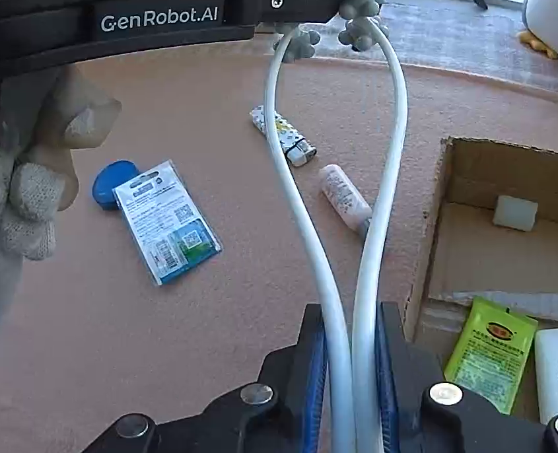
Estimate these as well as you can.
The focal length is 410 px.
the small pink tube at pixel (344, 194) camera distance (millimeters): 285
farther of point (261, 164) and the pink mat at pixel (149, 333): point (261, 164)
more distant of the card packet at pixel (167, 220) / the green sachet at pixel (490, 353): card packet
point (69, 266) distance to camera (millimeters): 331
point (228, 209)-point (421, 24) closer to camera: point (228, 209)
camera-to-point (108, 284) distance (millimeters): 311
point-to-point distance the pink mat at pixel (149, 333)–the card packet at pixel (167, 220) (millimeters): 89
